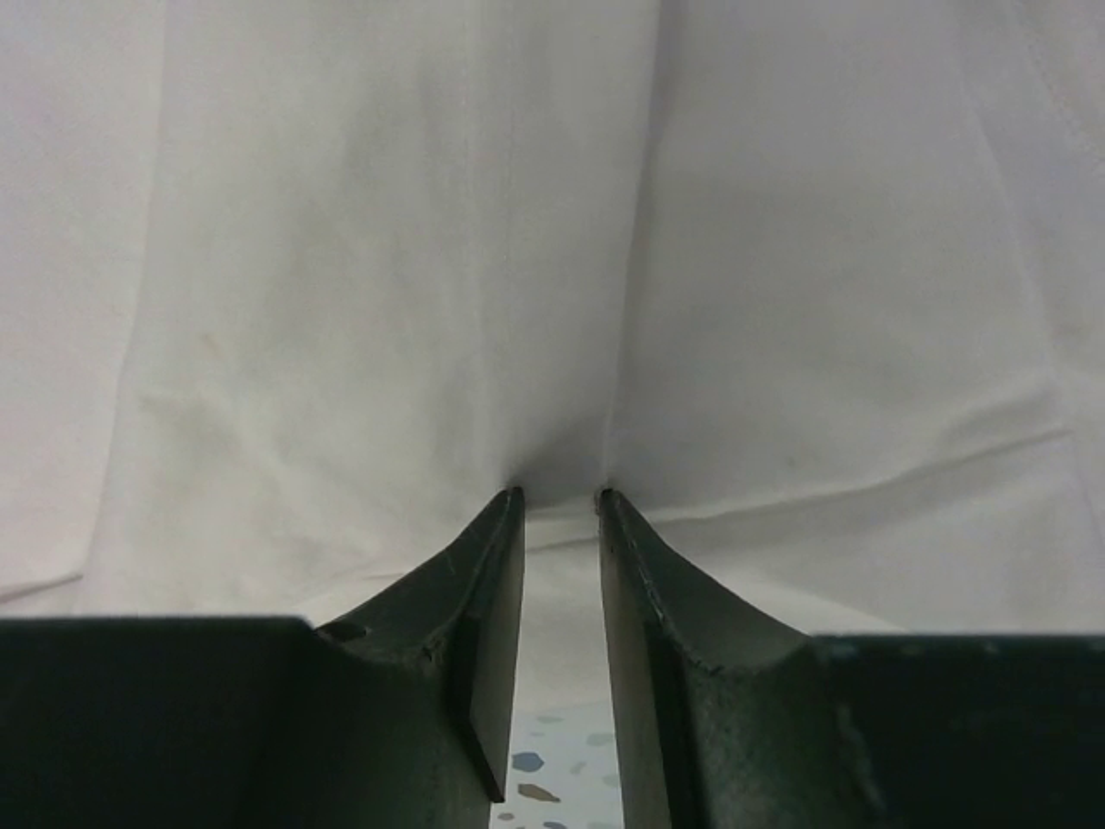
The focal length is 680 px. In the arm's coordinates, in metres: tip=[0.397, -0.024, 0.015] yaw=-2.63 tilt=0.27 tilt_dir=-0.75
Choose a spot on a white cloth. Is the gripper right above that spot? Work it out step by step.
White cloth: at (750, 263)
Spot straight below the gripper: (561, 497)
Gap right in the image: about 0.033 m
Gap up in the image: about 0.056 m
Image right, in the arm's axes = (cos(yaw), sin(yaw)) = (cos(-2.63), sin(-2.63)) = (-0.872, -0.490)
Image up, in the arm's axes = (-sin(yaw), cos(yaw)) = (0.490, -0.872)
Move = gap right * image right + gap up * image up = 0.033 * (-0.872, -0.490) + 0.056 * (0.490, -0.872) = (-0.001, -0.065) m
Goal = tip + move = (0.397, -0.024) + (-0.001, -0.065) = (0.396, -0.089) m
Length of the move = sqrt((-0.001)^2 + (-0.065)^2) = 0.065 m
Lined up (within 0.02 m)? 0.065 >= 0.02, so no
